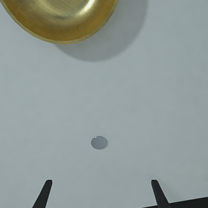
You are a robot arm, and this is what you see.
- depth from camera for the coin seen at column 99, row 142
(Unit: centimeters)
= 24.3
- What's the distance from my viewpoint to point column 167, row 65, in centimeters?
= 19.7
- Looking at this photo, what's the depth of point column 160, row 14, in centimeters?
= 17.4
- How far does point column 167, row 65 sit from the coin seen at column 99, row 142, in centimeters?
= 13.6
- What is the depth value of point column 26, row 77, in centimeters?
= 20.3
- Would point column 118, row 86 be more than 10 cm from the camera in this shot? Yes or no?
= yes
